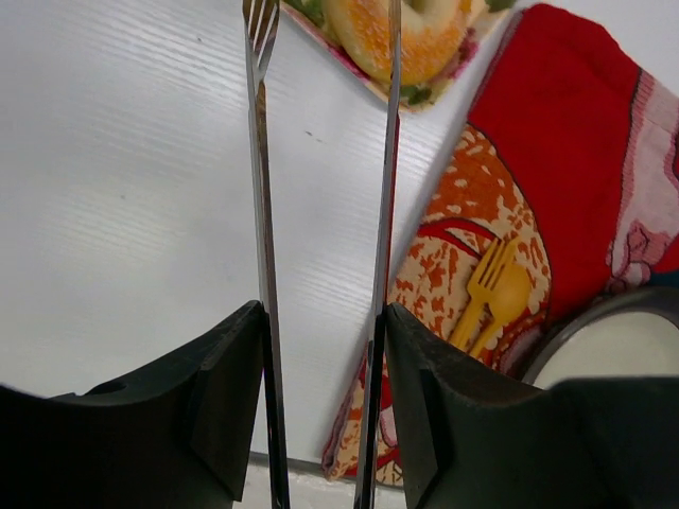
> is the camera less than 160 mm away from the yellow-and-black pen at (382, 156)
Not in frame.
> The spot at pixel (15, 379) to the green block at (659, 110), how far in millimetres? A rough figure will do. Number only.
No green block in view.
